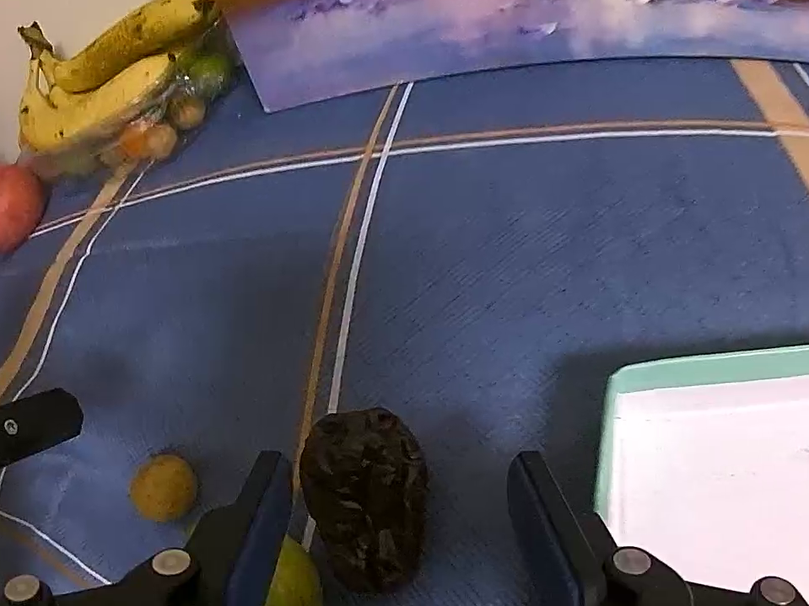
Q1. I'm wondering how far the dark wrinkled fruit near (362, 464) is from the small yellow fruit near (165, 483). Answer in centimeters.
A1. 8.1 cm

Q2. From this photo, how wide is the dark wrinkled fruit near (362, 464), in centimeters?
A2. 3.4 cm

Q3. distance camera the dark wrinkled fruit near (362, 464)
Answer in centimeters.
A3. 13.9 cm

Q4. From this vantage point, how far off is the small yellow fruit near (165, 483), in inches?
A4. 6.6 in

